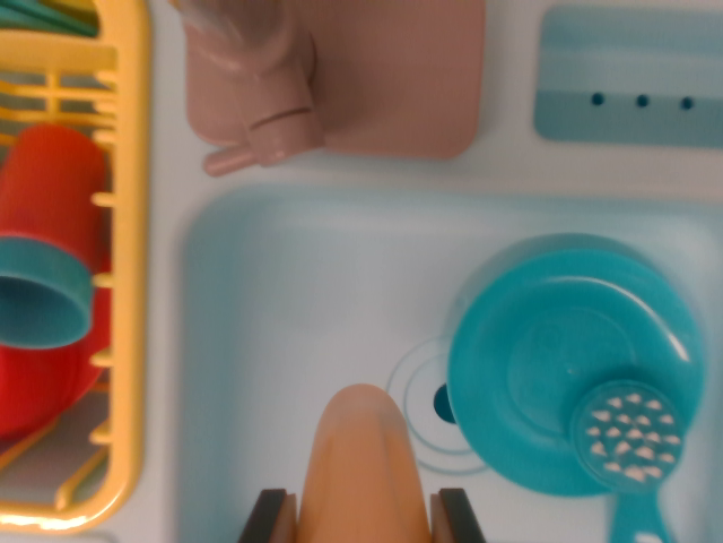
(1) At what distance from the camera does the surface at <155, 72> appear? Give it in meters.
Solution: About 0.211 m from the camera.
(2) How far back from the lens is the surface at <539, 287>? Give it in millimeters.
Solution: The depth is 272 mm.
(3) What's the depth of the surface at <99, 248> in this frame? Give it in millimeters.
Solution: 228 mm.
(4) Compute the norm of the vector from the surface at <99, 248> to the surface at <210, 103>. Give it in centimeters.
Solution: I get 6.7 cm.
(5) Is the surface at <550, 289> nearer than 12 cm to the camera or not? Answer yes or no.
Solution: no
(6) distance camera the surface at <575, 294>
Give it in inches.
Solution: Depth: 10.7 in.
